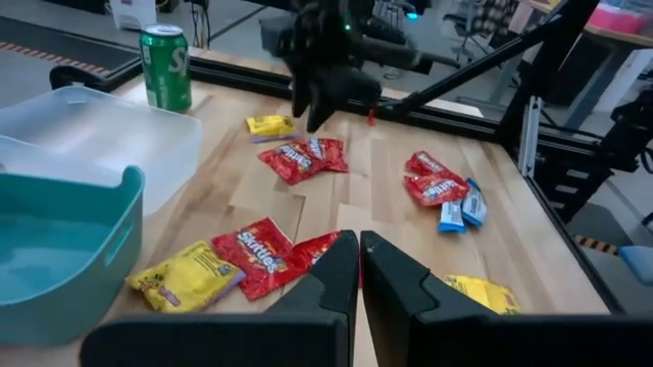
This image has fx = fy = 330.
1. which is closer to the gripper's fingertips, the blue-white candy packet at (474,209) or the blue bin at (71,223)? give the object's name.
the blue bin
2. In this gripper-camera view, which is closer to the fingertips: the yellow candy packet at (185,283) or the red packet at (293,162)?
the yellow candy packet
